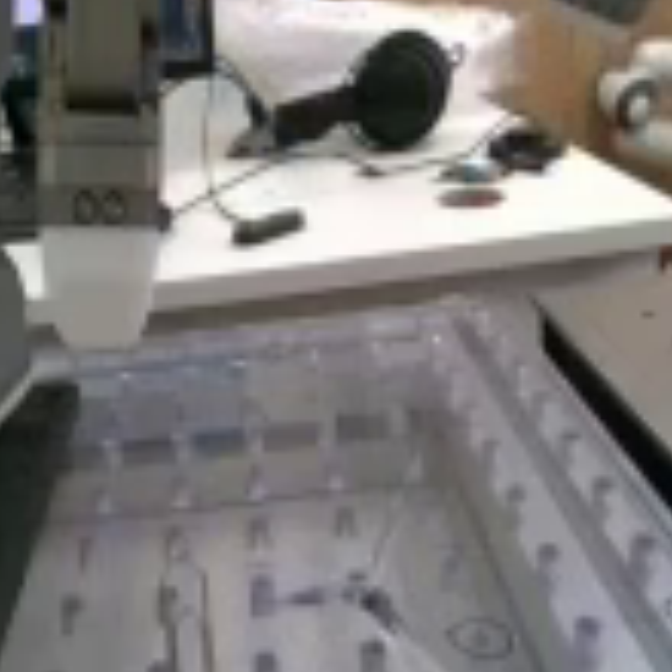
Give me the range from the camera to point 106,528. Report lengths in centimeters. No need to be exact.

25 centimetres

What's the spatial distance between point 577,180 and point 82,552? Report lengths in centimeters. No need to be exact.

65 centimetres

So how far away from us is point 320,161 in this picture? Report lengths in centimeters. No need to be exact.

94 centimetres

If you measured straight from point 106,528 to point 583,113 with a ruler, what would you get? Report lengths in centimeters. No need to be exact.

256 centimetres

So how far away from us is point 577,180 in this picture? Report lengths in centimeters. No need to be exact.

80 centimetres

